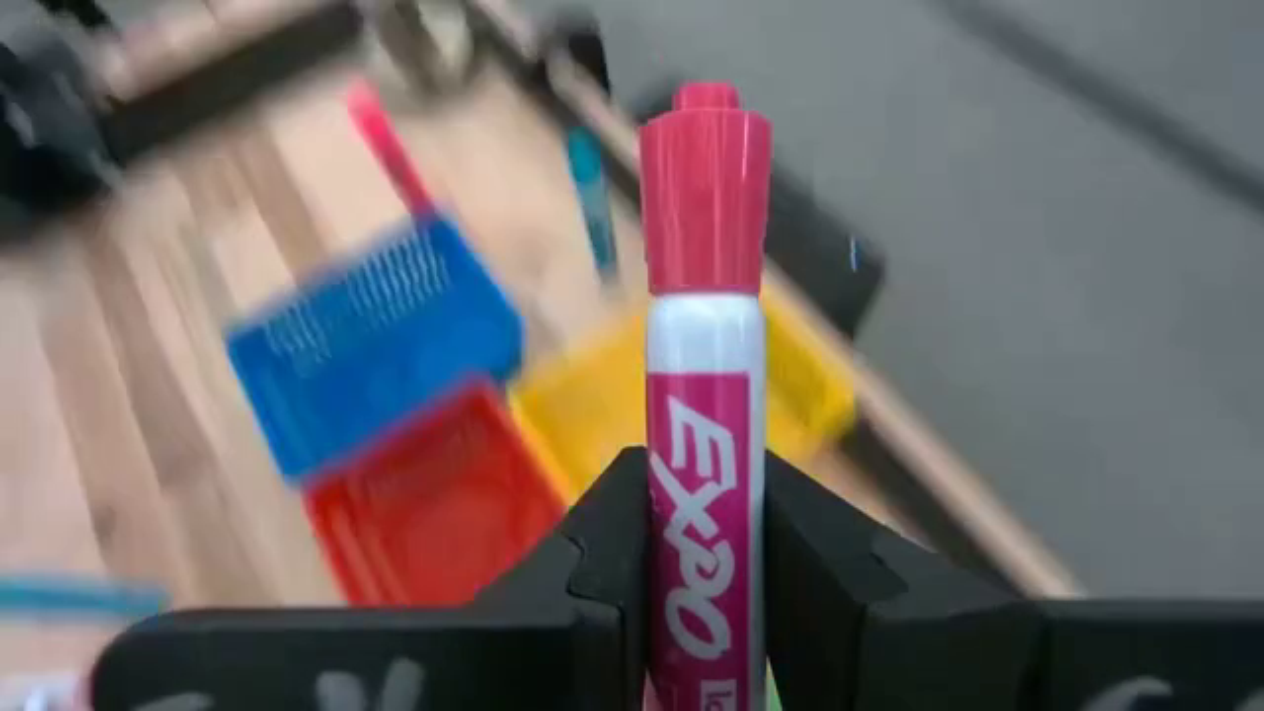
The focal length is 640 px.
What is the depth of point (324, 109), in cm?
53.6
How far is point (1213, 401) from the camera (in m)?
1.211
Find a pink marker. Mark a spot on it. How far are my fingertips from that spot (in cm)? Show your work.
Where the fingertips would meet: at (696, 467), depth ≈ 10.9 cm
Pink marker: at (704, 141), depth ≈ 7.9 cm
Forward = object depth - fingertip depth = 7.9 - 10.9 = -3.0 cm
Right of the fingertips ≈ -0.2 cm
Down from the fingertips ≈ -4.5 cm
Straight-line distance = √(forward² + right² + down²) = √((-3.0)² + (-0.2)² + (-4.5)²) = 5.4 cm
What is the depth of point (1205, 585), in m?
1.084
